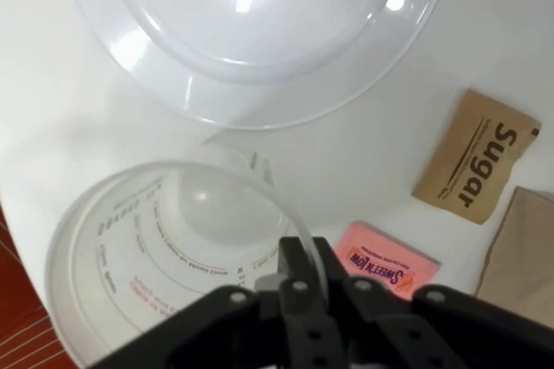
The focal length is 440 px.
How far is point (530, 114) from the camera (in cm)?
23.6
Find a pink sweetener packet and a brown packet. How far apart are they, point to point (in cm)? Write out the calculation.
Pink sweetener packet: at (378, 258), depth ≈ 26.2 cm
Brown packet: at (491, 134), depth ≈ 23.7 cm
Difference in the image plane ≈ 8.6 cm
Depth difference = 26.2 - 23.7 = 2.5 cm
Total distance = sqrt(difference in the image plane^2 + depth difference^2) = sqrt(8.6^2 + 2.5^2) = 9.0 cm
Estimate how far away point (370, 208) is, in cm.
25.4
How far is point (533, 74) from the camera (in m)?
0.229
